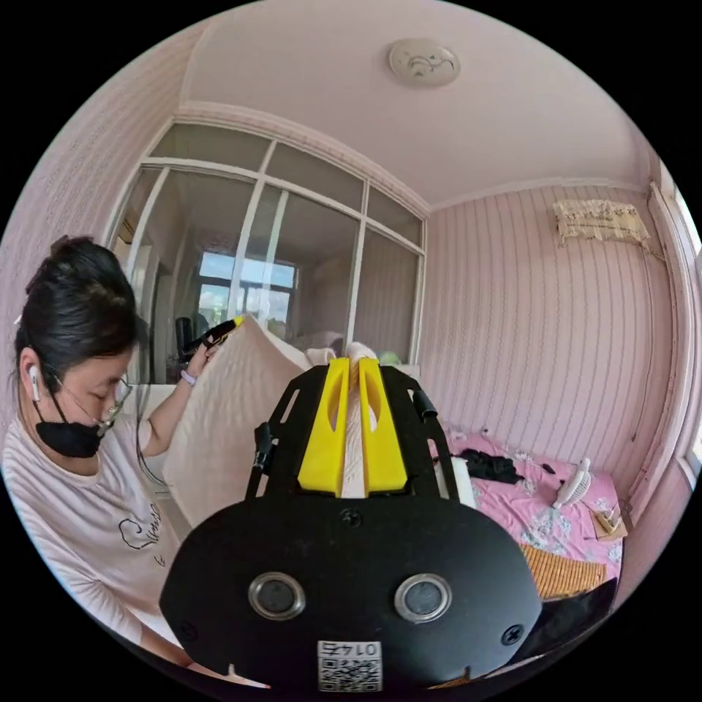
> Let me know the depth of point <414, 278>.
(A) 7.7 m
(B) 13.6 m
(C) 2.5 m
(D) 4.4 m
C
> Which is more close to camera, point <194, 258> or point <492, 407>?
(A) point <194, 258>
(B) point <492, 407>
A
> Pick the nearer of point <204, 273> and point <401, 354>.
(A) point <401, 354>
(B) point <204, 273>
B
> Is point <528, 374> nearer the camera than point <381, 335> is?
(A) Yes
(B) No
A
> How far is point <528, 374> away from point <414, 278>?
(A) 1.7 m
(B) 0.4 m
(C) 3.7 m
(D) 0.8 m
A
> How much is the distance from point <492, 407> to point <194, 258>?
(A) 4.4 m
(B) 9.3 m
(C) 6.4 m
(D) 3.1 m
D
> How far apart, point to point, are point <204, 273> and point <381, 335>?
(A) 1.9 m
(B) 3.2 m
A
